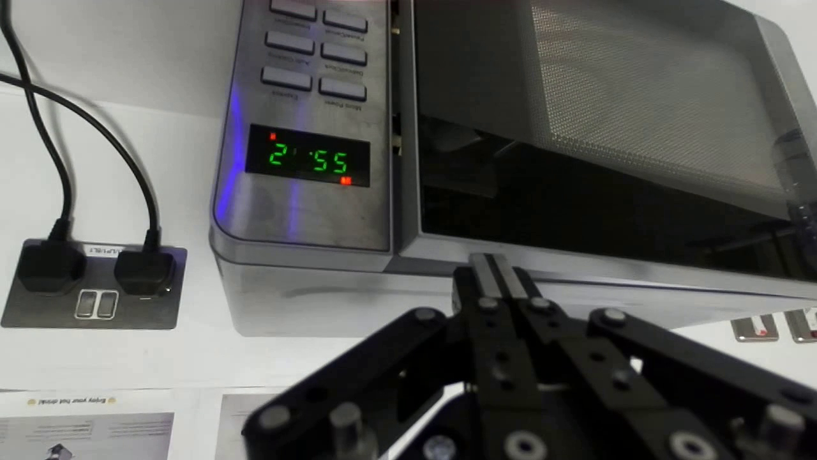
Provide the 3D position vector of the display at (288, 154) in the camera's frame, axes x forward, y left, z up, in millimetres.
196, 51, 34

